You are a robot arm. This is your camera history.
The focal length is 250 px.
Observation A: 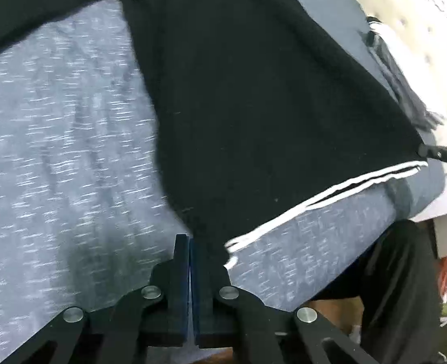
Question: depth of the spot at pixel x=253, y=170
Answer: About 26.6 cm

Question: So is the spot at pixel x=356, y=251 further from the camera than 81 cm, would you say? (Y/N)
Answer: N

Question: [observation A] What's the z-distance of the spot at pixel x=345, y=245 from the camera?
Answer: About 31.5 cm

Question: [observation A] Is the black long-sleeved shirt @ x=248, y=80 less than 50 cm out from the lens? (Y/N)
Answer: Y

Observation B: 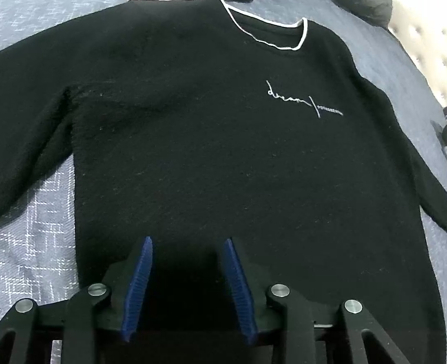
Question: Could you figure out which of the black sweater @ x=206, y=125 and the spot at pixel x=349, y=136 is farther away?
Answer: The spot at pixel x=349, y=136

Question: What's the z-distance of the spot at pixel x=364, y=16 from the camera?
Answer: About 74.2 cm

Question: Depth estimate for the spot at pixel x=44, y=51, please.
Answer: About 14.2 cm

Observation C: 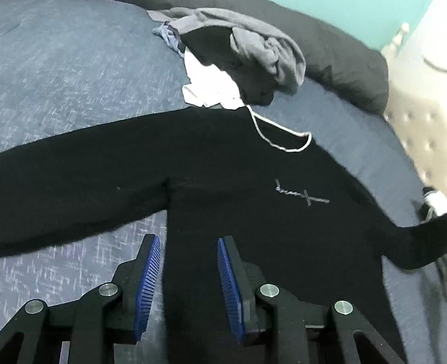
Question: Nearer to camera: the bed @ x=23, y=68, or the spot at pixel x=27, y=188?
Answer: The spot at pixel x=27, y=188

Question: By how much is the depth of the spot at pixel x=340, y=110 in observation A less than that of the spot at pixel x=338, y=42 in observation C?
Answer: 46.7 cm

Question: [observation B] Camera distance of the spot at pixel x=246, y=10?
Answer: About 35.7 cm

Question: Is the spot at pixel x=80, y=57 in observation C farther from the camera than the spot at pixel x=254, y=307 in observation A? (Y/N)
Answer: Y

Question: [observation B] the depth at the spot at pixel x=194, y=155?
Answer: About 17.3 cm

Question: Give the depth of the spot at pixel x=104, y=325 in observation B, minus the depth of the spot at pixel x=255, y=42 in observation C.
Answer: -51.3 cm

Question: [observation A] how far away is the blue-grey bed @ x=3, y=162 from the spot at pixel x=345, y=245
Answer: About 40.1 cm

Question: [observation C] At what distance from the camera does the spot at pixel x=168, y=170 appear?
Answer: About 28.0 cm

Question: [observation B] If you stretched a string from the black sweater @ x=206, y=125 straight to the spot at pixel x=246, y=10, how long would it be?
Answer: About 30.6 cm

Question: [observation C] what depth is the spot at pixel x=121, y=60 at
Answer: About 41.0 cm

